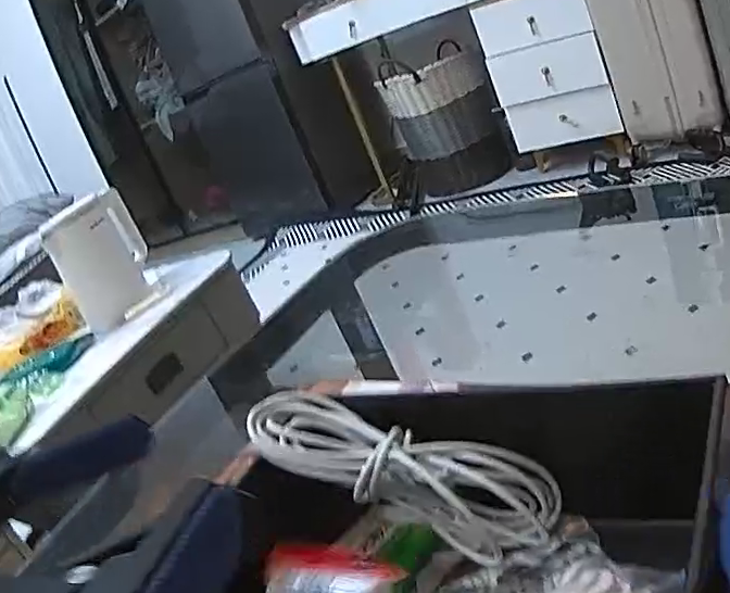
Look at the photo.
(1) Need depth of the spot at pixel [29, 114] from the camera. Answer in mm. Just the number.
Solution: 3114
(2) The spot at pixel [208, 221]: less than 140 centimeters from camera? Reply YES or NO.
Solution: NO.
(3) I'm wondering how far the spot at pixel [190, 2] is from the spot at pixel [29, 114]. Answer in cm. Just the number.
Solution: 141.9
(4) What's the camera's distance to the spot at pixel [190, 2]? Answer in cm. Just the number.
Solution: 225.3
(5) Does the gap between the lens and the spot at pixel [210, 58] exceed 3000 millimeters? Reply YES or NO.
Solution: NO.
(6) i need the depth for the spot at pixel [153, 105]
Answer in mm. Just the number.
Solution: 2754
